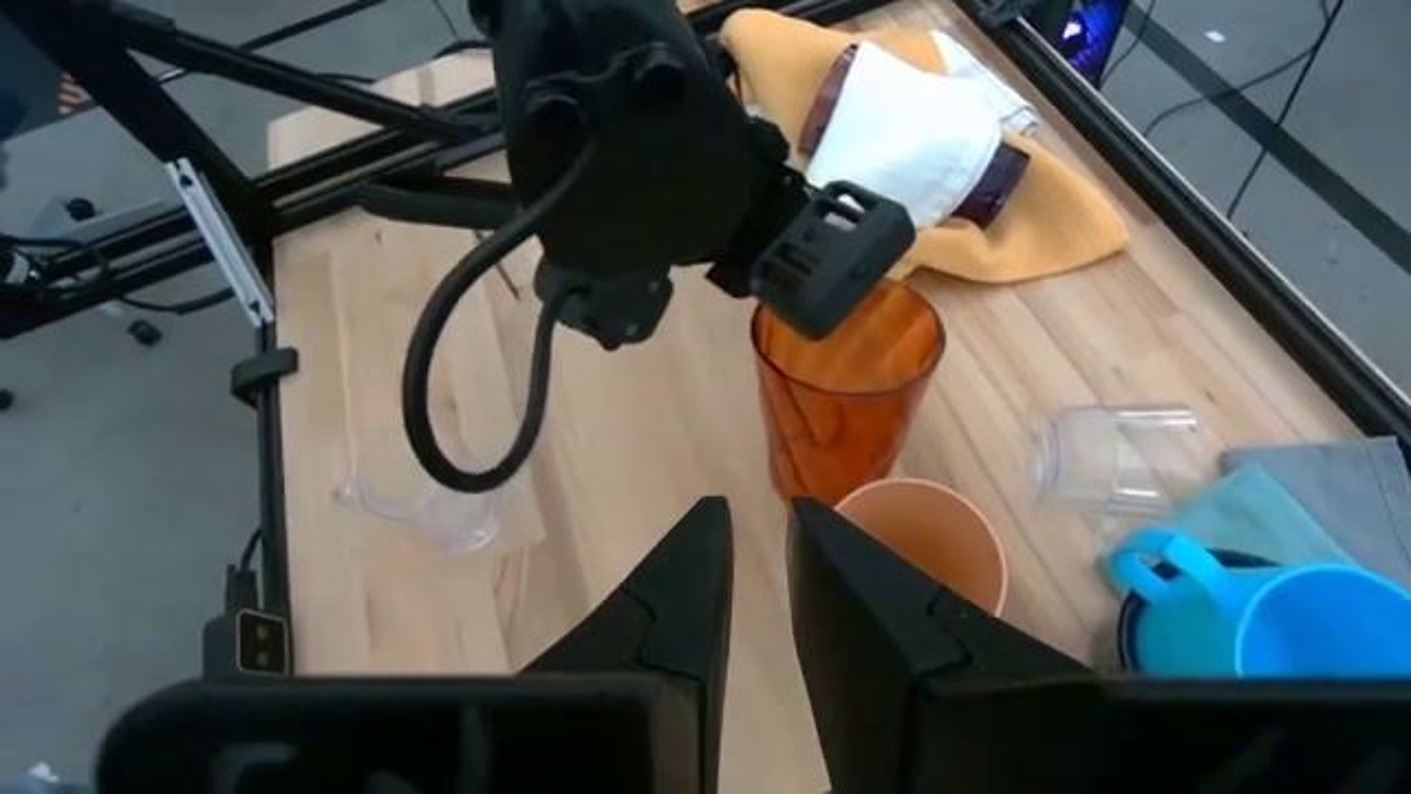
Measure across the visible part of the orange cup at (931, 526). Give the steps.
Physical size: about 6.7 cm
Edge pixels: (868, 483), (1006, 578)
Apparent size = sqrt((1006 - 868)^2 + (578 - 483)^2) = 168 px
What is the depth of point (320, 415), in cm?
59.8
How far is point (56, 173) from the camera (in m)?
2.243
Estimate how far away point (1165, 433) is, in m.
0.481
